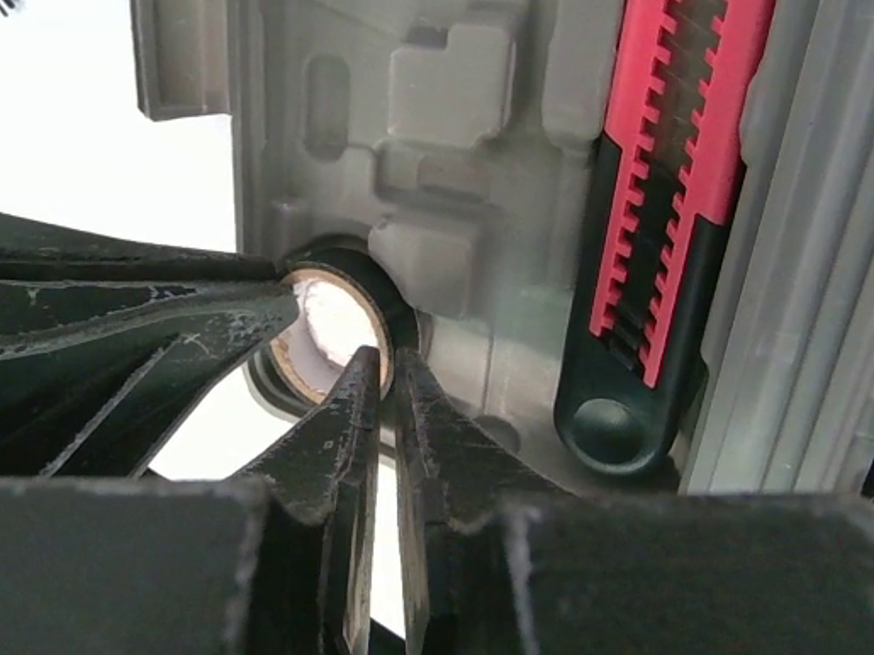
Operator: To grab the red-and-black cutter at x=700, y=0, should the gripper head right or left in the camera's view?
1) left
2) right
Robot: 2
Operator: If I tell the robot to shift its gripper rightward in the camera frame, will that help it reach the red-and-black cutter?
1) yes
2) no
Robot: 1
